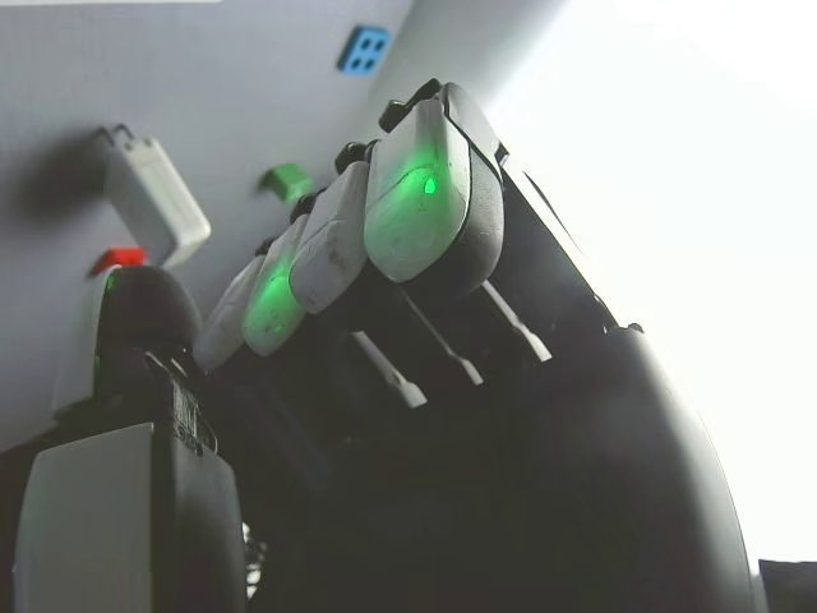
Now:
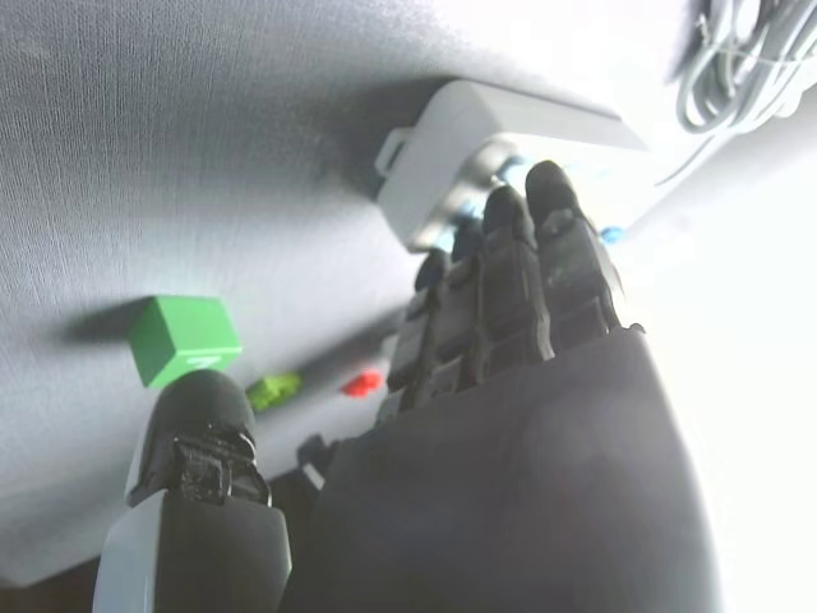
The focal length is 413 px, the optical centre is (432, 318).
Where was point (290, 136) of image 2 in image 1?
out of view
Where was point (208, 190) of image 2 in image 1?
out of view
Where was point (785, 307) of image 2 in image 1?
[576, 127]
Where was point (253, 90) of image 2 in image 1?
out of view
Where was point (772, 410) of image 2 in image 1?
[582, 238]
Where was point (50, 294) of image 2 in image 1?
out of view
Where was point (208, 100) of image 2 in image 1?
out of view
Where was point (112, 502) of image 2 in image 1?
out of view
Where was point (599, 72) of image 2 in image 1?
out of view
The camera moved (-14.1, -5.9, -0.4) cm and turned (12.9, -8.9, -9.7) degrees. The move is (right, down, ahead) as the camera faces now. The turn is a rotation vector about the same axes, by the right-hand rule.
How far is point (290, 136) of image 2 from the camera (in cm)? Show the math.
In image 1: out of view, so can't triangulate
Depth by eye: about 13.5 cm
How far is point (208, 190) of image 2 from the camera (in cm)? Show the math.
In image 1: out of view, so can't triangulate
Depth by eye: about 13.6 cm
